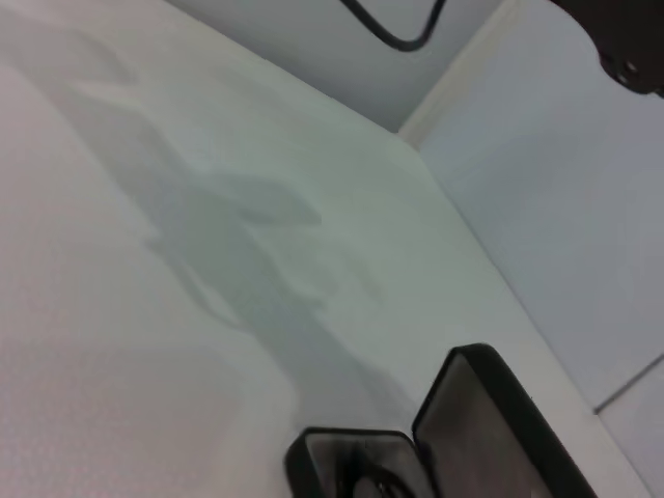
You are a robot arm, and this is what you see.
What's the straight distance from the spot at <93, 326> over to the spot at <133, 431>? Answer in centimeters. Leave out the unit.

4.6

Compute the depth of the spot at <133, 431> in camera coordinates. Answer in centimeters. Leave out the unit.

22.4

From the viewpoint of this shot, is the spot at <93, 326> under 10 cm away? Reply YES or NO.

NO

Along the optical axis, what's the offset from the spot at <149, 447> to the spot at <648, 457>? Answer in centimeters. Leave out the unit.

26.2

